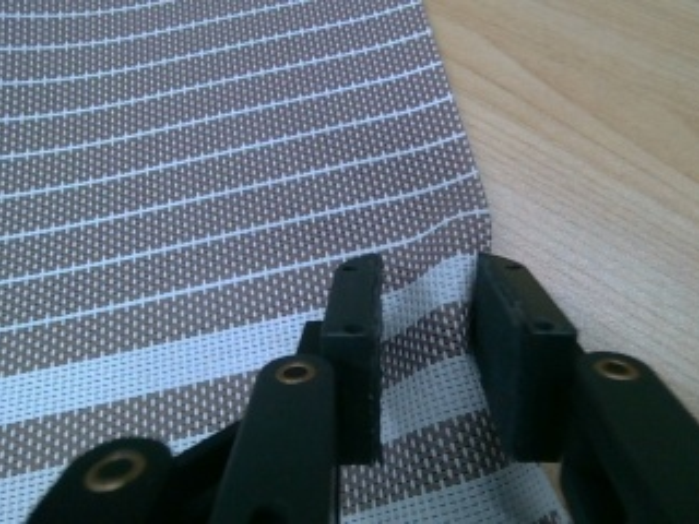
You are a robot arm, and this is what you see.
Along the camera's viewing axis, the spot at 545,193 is 12.2 cm out.
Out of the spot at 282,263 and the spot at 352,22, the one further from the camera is the spot at 352,22.
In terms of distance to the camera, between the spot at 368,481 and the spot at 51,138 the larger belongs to the spot at 51,138.
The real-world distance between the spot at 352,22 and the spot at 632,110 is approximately 9.1 cm.
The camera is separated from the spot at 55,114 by 14.3 cm.
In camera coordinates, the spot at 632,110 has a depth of 12.6 cm.
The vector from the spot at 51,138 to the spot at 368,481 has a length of 12.4 cm.
